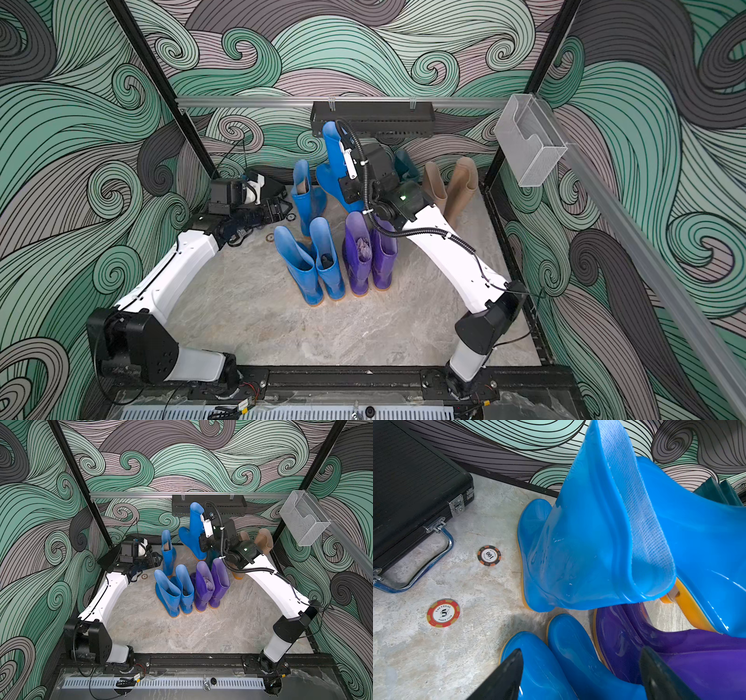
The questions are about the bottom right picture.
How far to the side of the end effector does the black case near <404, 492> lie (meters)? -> Roughly 0.255 m left for the black case near <404, 492>.
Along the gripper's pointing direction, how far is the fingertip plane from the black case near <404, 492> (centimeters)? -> 18.2 cm more.
